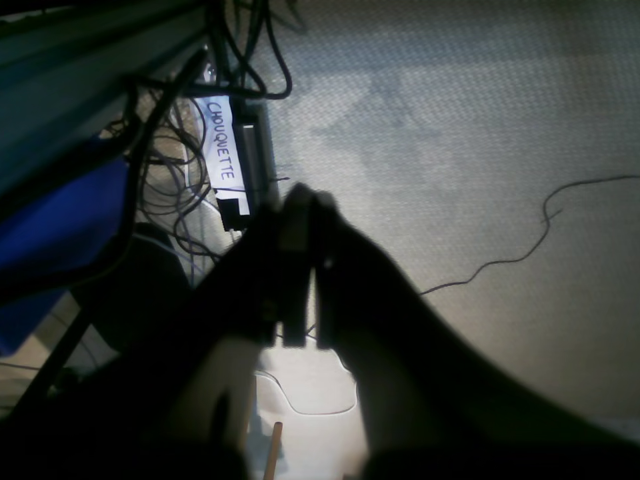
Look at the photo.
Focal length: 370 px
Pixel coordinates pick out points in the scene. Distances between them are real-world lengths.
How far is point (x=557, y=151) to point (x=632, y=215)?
My estimate is 208 mm.
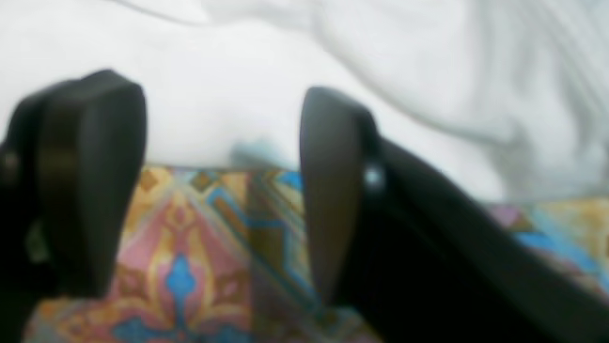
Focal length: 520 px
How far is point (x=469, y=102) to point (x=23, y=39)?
My estimate is 178 mm.
